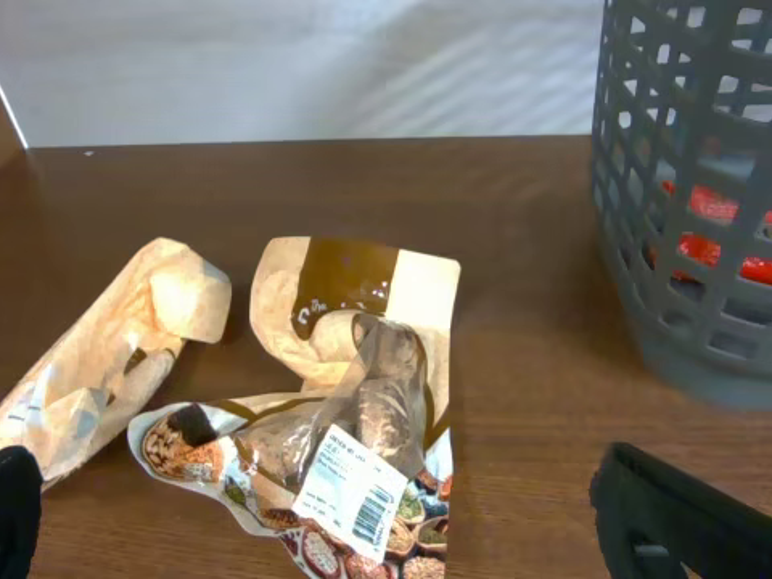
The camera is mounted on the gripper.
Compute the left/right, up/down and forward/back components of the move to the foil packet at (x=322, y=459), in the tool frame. 0.5 centimetres left, then 8.8 centimetres down, then 9.5 centimetres forward
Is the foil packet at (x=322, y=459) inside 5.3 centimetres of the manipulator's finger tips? no
